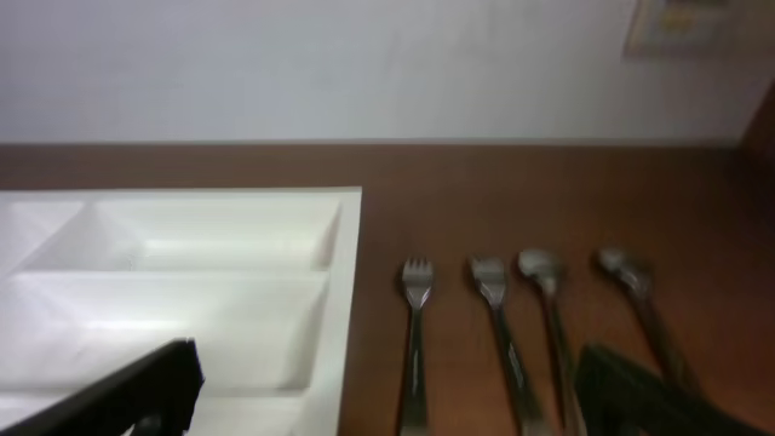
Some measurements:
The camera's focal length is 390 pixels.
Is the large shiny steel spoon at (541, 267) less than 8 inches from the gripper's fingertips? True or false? false
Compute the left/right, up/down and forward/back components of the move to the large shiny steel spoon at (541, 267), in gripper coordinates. 5.7 inches right / 4.9 inches down / 9.5 inches forward
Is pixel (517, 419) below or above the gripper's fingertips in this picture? below
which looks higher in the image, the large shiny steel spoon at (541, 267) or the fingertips the large shiny steel spoon at (541, 267)
